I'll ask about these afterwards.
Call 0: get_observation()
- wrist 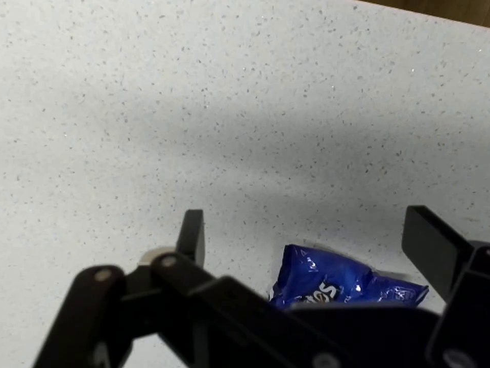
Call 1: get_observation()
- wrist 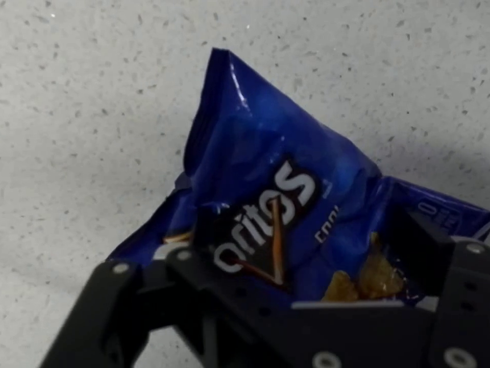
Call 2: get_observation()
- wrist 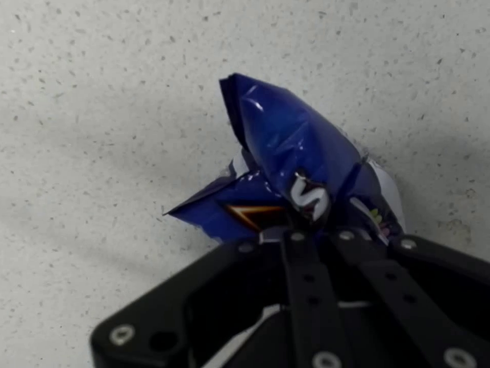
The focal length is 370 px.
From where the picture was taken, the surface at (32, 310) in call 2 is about 27 centimeters away.
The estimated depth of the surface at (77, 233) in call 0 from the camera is 37 centimeters.
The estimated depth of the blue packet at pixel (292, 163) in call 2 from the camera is 14 centimeters.
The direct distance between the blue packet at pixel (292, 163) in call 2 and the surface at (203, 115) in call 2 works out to 8 centimeters.
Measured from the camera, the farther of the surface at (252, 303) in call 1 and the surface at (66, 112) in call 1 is the surface at (66, 112) in call 1.
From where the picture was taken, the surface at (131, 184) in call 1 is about 19 centimeters away.
